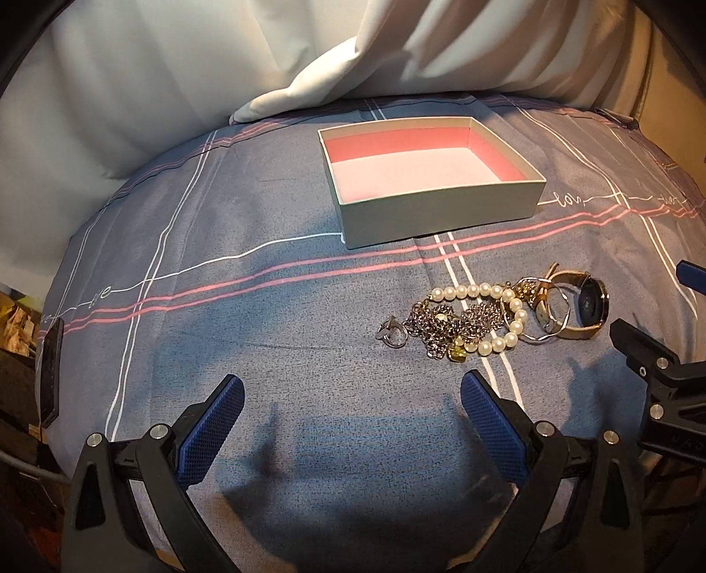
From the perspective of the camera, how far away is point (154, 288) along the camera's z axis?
0.23 m

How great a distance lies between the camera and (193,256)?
0.25 metres

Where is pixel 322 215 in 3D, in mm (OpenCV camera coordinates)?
(-29, -76, 246)

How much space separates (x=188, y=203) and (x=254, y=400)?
0.958 ft

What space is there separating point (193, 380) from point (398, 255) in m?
0.19

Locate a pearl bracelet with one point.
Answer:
(520, 316)

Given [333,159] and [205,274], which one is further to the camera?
[333,159]

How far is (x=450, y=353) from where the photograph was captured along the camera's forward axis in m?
0.16

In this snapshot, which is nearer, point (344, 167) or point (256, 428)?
point (256, 428)

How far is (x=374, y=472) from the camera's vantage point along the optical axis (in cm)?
12.7

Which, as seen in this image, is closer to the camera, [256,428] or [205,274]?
[256,428]

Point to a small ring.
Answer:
(391, 332)

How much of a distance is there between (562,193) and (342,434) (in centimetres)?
34.5

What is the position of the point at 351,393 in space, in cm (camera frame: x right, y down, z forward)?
(-0.1, 5.8, 15.6)

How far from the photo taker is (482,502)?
10.7 cm

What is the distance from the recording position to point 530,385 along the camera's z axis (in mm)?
141

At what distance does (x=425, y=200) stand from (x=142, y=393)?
0.912 feet

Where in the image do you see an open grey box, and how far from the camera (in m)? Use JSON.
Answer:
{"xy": [441, 217], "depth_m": 0.211}

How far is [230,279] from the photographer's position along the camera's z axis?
0.725 ft

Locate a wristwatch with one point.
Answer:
(589,306)

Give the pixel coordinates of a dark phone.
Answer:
[50,375]

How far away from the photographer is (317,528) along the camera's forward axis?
110 millimetres
